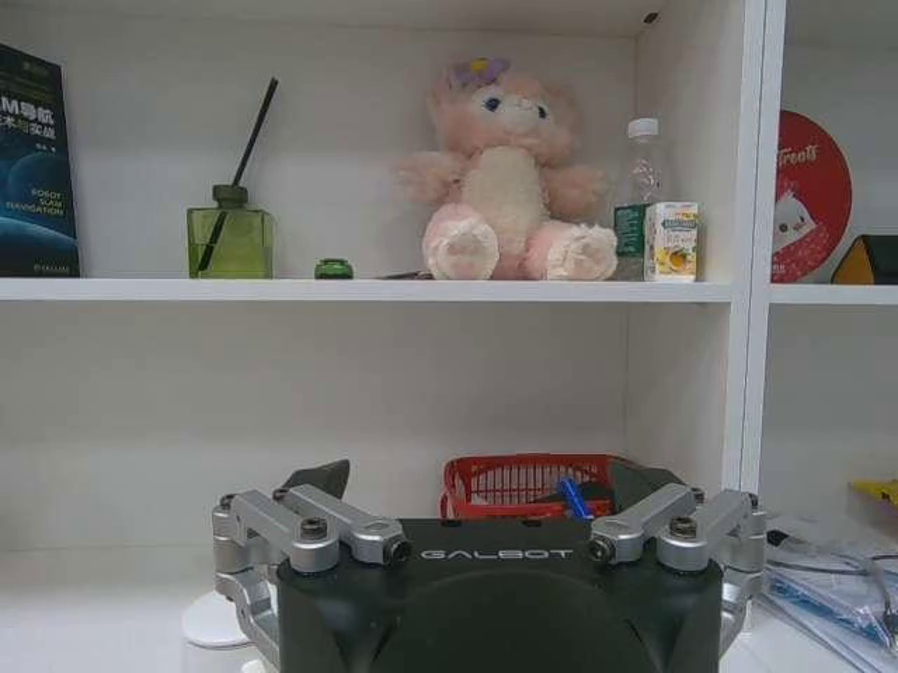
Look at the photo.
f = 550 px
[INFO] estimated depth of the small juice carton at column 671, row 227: 54 cm
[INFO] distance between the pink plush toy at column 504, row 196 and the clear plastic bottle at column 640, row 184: 15 cm
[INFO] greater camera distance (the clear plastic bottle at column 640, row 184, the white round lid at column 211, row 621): the clear plastic bottle
